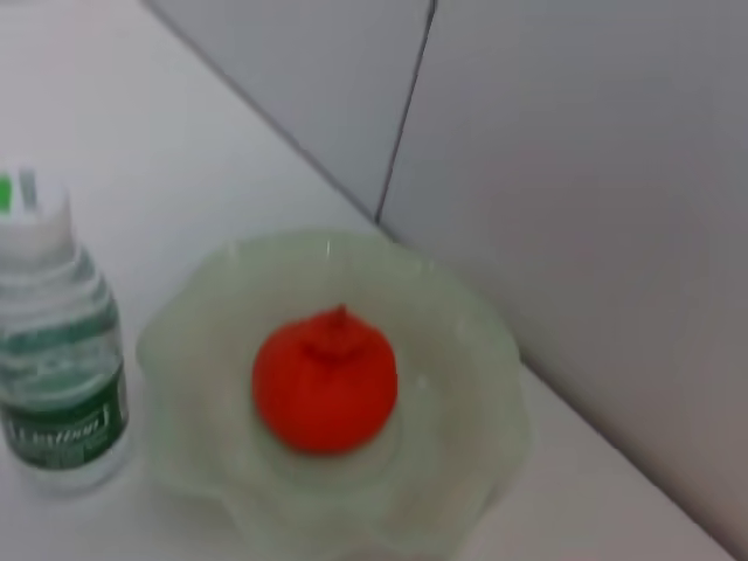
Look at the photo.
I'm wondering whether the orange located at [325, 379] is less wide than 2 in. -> No
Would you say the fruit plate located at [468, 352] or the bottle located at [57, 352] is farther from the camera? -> fruit plate
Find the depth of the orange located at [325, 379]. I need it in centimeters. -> 39.3
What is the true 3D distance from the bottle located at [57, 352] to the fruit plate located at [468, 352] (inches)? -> 9.5
